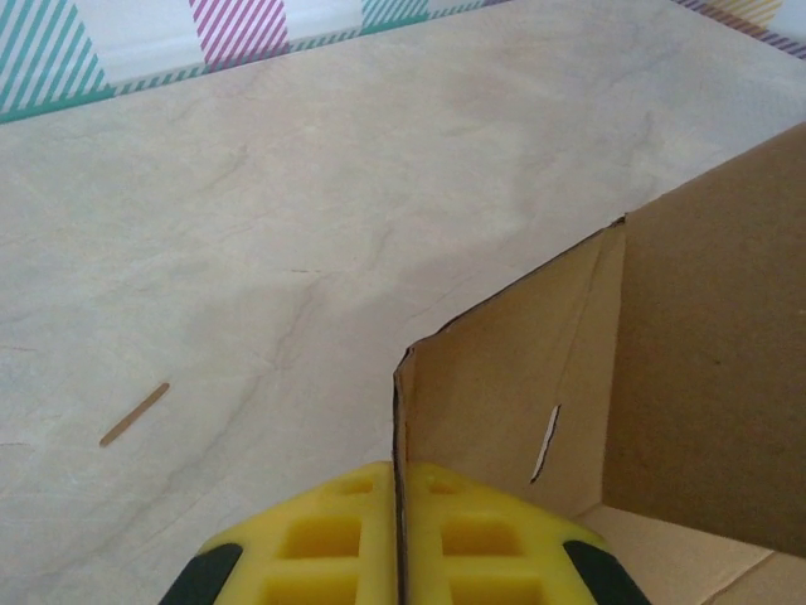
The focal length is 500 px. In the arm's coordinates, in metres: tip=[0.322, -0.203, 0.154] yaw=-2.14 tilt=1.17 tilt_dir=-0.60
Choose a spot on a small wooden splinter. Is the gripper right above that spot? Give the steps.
Small wooden splinter: at (134, 414)
Spot straight below the gripper: below the picture
Offset right in the picture ~ -0.122 m
Offset up in the picture ~ 0.085 m
Picture right, in the arm's axes = (cos(yaw), sin(yaw)) = (cos(-2.14), sin(-2.14)) = (-0.539, -0.842)
Picture up, in the arm's axes = (-sin(yaw), cos(yaw)) = (0.842, -0.539)
Move = offset right * picture right + offset up * picture up = -0.122 * (-0.539, -0.842) + 0.085 * (0.842, -0.539) = (0.137, 0.057) m
Target = tip + move = (0.322, -0.203) + (0.137, 0.057) = (0.459, -0.146) m
Length of the move = sqrt(0.137**2 + 0.057**2) = 0.148 m
Lined up (within 0.02 m)? 0.148 >= 0.02, so no
